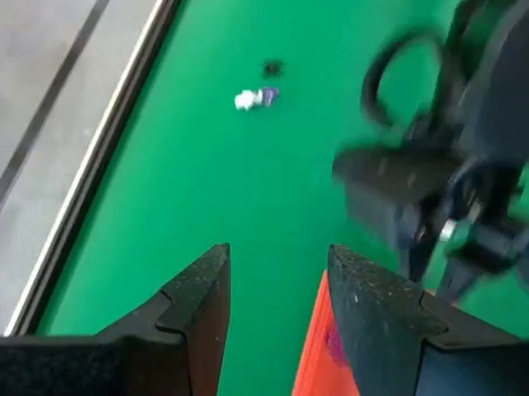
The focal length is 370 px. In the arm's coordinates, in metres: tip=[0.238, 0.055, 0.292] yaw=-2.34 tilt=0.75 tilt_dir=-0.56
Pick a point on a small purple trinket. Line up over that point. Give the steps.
Small purple trinket: pixel (270, 90)
Going straight down, the gripper lands at: (311, 314)
Error right in the image ≈ -0.036 m
Error up in the image ≈ 0.279 m
Image right, in the arm's axes = (cos(yaw), sin(yaw)) = (cos(-2.34), sin(-2.34)) = (-0.696, -0.718)
Image up, in the arm's axes = (-sin(yaw), cos(yaw)) = (0.718, -0.696)
Move = error right × image right + error up × image up = -0.036 × (-0.696, -0.718) + 0.279 × (0.718, -0.696) = (0.225, -0.168) m
Target = tip + move = (0.238, 0.055) + (0.225, -0.168) = (0.463, -0.113) m
Length of the move = √(0.225² + (-0.168)²) = 0.281 m
Lined up to begin with (within 0.02 m)? 0.281 ≥ 0.02, so no
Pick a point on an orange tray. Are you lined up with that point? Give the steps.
Orange tray: pixel (325, 380)
Going straight down, the gripper lands at: (311, 314)
Error right in the image ≈ 0.008 m
Error up in the image ≈ -0.057 m
Image right, in the arm's axes = (cos(yaw), sin(yaw)) = (cos(-2.34), sin(-2.34)) = (-0.696, -0.718)
Image up, in the arm's axes = (-sin(yaw), cos(yaw)) = (0.718, -0.696)
Move = error right × image right + error up × image up = 0.008 × (-0.696, -0.718) + (-0.057) × (0.718, -0.696) = (-0.046, 0.034) m
Target = tip + move = (0.238, 0.055) + (-0.046, 0.034) = (0.192, 0.089) m
Length of the move = √((-0.046)² + 0.034²) = 0.057 m
Lined up (within 0.02 m)? 0.057 ≥ 0.02, so no
